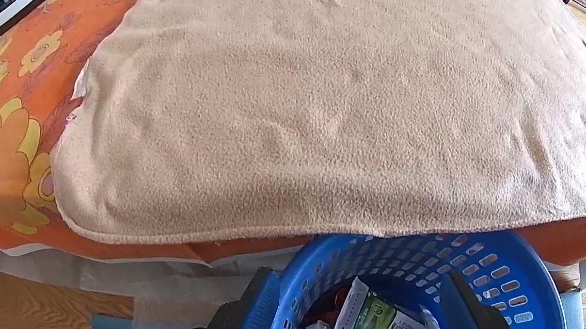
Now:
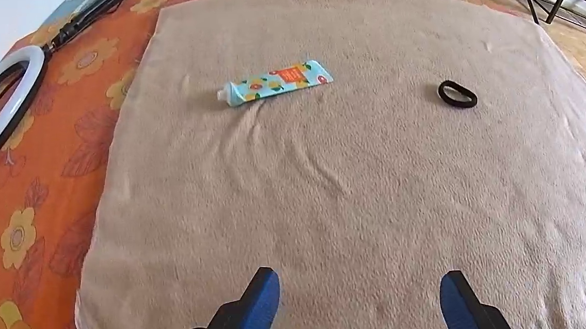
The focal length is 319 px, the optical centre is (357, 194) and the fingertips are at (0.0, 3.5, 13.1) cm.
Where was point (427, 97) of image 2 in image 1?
out of view
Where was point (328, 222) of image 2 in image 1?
[320, 18]
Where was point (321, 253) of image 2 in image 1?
[310, 32]
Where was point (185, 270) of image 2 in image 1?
[192, 34]
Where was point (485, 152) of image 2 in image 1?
[466, 15]
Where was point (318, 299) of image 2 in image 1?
[301, 57]
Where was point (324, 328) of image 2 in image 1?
[301, 78]
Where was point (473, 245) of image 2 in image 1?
[446, 57]
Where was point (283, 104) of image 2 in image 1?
out of view
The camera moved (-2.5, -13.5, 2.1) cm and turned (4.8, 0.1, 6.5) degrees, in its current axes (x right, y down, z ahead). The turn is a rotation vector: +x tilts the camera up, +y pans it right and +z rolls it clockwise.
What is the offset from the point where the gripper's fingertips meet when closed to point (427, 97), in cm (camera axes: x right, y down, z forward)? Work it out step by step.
In image 1: out of view, so can't triangulate
Depth ~ 29.7 cm
Right of the camera ~ 6.8 cm
Down from the camera ~ -9.5 cm
Offset = (right, down, depth) - fingertips = (6.8, -9.5, 29.7) - (0.0, 3.5, 13.1) = (6.8, -13.0, 16.6) cm
If I closed now, would that point be between the fingertips? no
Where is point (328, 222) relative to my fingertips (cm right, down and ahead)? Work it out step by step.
In image 1: (320, 18)
Lens distortion: too large to triangulate
Depth ~ 21.3 cm
Right of the camera = (x - centre x) * depth / focal length = (328 - 357) * 21.3 / 319 = -1.9 cm
Down from the camera = (y - centre y) * depth / focal length = (222 - 194) * 21.3 / 319 = 1.9 cm
Offset = (right, down, depth) - fingertips = (-1.9, 1.9, 21.3) - (0.0, 3.5, 13.1) = (-1.9, -1.6, 8.2) cm
If I closed now, would that point be between the fingertips? no
